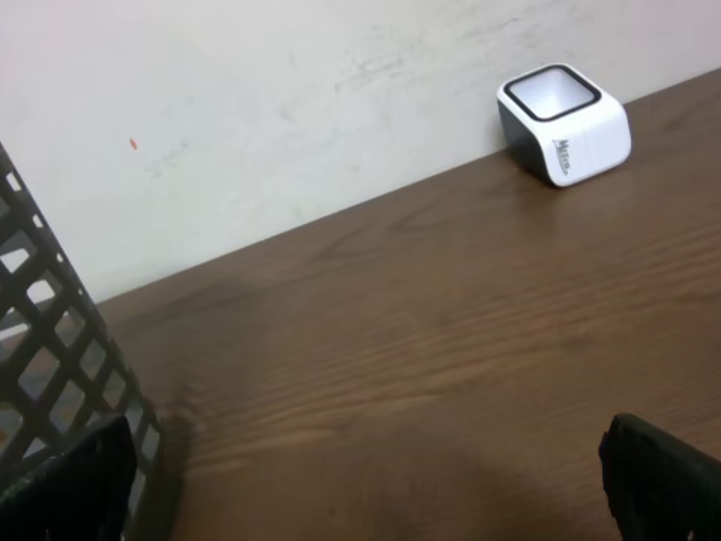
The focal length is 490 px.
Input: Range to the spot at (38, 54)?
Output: 20.2 inches
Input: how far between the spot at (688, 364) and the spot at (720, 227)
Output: 5.6 inches
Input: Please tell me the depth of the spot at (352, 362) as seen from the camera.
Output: 14.9 inches
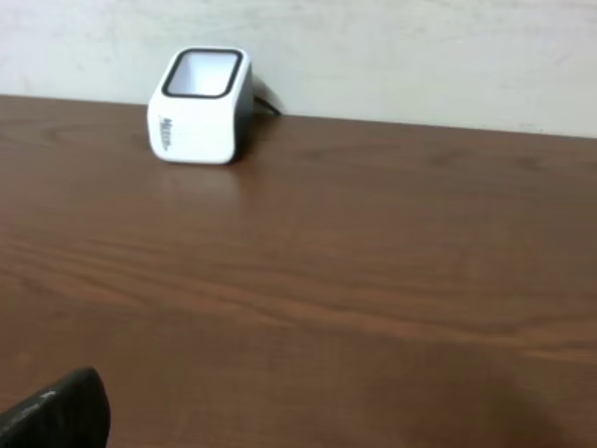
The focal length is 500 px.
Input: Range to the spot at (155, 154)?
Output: 20.9 inches
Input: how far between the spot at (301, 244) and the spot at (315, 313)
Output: 3.0 inches
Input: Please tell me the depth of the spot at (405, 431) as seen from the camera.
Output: 10.0 inches
